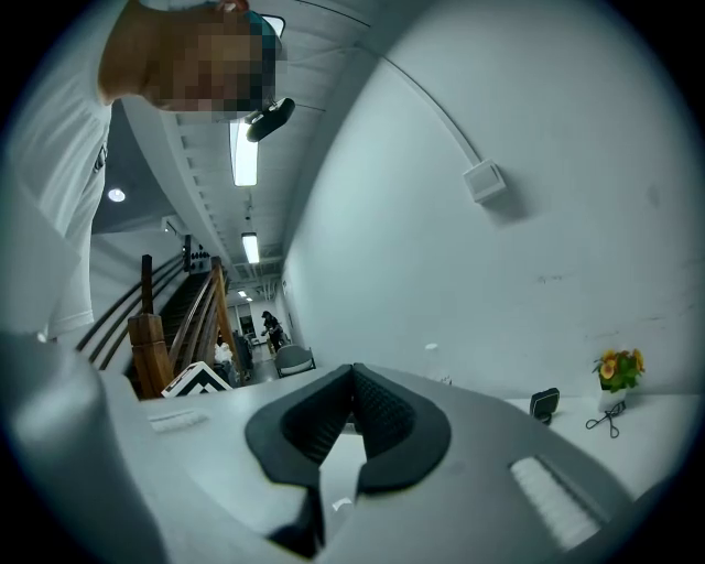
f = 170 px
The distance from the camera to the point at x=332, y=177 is 101 centimeters.
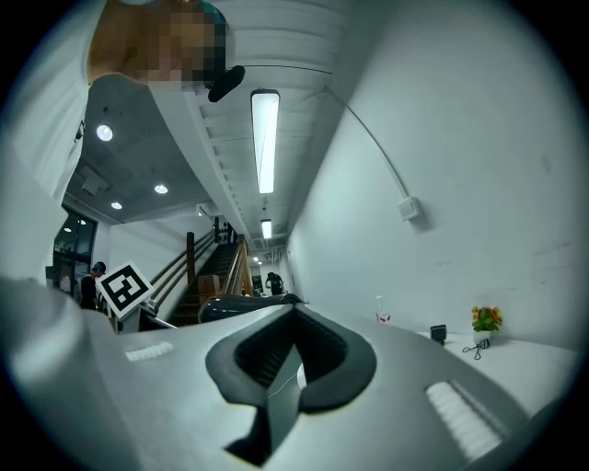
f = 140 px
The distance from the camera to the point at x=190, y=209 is 446 centimeters.
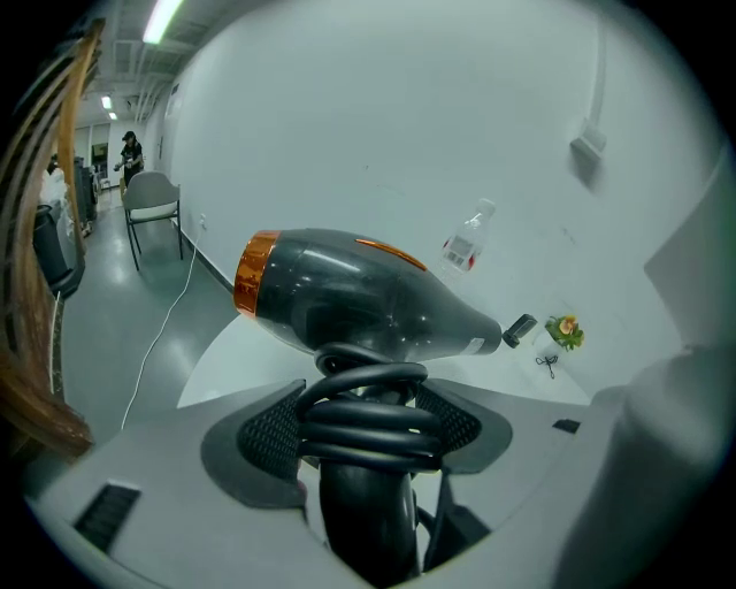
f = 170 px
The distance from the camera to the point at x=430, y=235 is 44 centimeters.
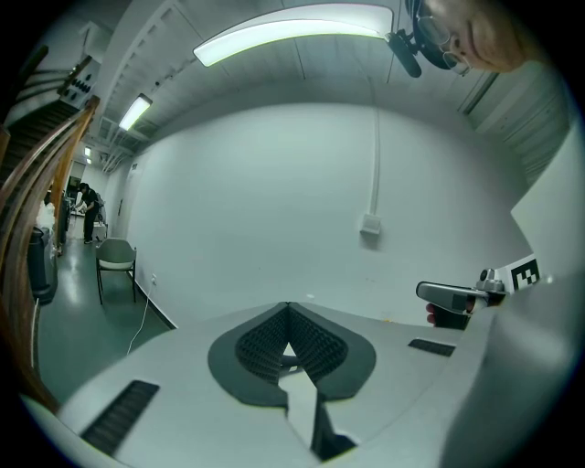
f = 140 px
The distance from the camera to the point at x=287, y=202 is 75 centimeters.
